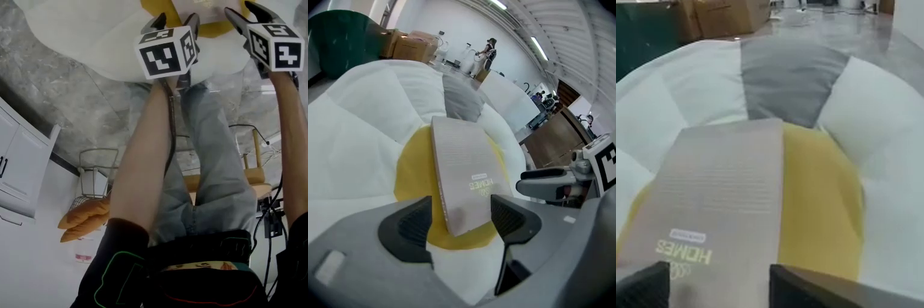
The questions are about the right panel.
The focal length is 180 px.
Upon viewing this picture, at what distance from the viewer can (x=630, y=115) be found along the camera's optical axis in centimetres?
36.3

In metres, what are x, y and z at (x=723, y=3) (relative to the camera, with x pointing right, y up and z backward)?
(-0.356, 1.453, -1.502)

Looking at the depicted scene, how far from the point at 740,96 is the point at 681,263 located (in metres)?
0.36

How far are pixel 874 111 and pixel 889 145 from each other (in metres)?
0.07

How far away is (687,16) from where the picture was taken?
5.021ft

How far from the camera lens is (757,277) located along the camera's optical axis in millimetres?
130

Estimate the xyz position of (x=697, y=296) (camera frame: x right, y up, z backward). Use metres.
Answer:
(-0.054, -0.118, -0.118)

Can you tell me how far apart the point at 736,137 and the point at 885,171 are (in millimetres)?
193

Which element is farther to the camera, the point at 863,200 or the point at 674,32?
the point at 674,32

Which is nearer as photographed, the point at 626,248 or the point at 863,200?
the point at 626,248

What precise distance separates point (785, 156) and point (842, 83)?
0.24m

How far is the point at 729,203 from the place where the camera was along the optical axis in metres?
0.18

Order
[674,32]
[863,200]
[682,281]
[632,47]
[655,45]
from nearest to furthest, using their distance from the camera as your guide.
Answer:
[682,281]
[863,200]
[632,47]
[655,45]
[674,32]

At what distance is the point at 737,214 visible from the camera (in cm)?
17.1

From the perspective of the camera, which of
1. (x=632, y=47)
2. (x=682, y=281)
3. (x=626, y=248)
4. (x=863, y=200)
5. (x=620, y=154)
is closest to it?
(x=682, y=281)

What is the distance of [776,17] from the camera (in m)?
2.12

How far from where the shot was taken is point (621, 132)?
0.34 meters

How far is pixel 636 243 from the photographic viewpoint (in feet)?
0.49

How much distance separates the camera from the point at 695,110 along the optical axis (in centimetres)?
39.3

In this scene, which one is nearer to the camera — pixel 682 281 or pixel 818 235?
pixel 682 281

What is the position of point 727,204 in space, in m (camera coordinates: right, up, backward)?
(-0.041, -0.051, -0.179)

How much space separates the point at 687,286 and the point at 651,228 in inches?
3.07

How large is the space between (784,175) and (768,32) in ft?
6.26
